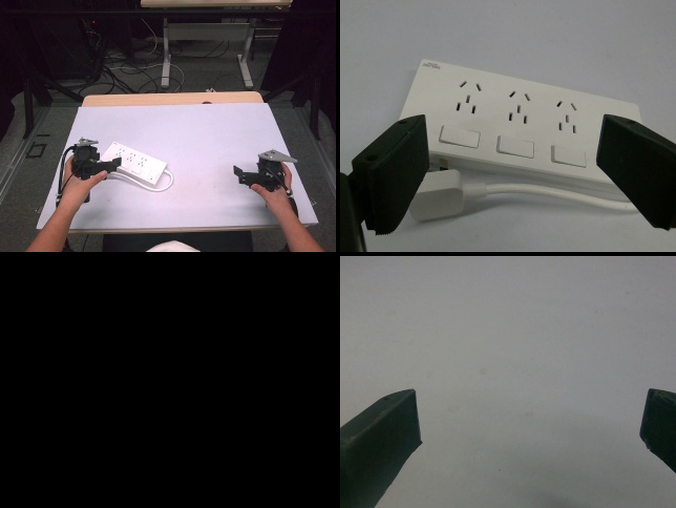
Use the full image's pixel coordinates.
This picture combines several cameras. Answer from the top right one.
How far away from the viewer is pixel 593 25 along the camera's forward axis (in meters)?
0.317

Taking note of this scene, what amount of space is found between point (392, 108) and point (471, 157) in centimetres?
9.0

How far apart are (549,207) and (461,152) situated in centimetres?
8.6

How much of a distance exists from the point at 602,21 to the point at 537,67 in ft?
0.479

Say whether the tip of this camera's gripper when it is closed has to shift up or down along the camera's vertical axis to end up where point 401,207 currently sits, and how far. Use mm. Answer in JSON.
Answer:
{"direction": "down", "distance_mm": 26}

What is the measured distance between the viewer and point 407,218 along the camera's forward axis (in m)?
0.162

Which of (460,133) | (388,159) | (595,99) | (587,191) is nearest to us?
(388,159)

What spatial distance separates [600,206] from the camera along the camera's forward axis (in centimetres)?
18.7

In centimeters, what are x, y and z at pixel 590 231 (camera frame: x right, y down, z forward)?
(6.7, 8.6, 18.7)

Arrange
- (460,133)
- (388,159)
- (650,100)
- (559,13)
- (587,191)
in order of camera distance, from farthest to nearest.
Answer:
(559,13) → (650,100) → (587,191) → (460,133) → (388,159)

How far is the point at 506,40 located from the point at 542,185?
0.562 ft

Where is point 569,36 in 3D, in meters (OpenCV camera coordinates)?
(0.079, -0.116, 0.296)

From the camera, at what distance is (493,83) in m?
0.204

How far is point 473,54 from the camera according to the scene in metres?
0.248

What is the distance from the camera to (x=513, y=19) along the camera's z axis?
28.8cm

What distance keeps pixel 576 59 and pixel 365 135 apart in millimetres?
239

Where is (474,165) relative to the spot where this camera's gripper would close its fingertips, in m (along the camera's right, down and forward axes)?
(-0.031, 0.029, 0.065)

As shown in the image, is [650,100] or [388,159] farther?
[650,100]

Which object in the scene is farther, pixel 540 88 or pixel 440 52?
pixel 440 52

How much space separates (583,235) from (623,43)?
25.5 cm

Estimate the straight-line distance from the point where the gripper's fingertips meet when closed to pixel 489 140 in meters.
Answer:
0.070

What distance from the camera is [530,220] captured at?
18.0 cm

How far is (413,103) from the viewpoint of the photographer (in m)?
0.179

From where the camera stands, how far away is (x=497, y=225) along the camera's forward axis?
174 mm

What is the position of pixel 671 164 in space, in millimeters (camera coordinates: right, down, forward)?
(52, 12, 74)

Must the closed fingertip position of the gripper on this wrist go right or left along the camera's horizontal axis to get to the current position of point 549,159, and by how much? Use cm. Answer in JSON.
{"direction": "right", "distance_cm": 2.7}

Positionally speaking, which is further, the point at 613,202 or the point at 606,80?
the point at 606,80
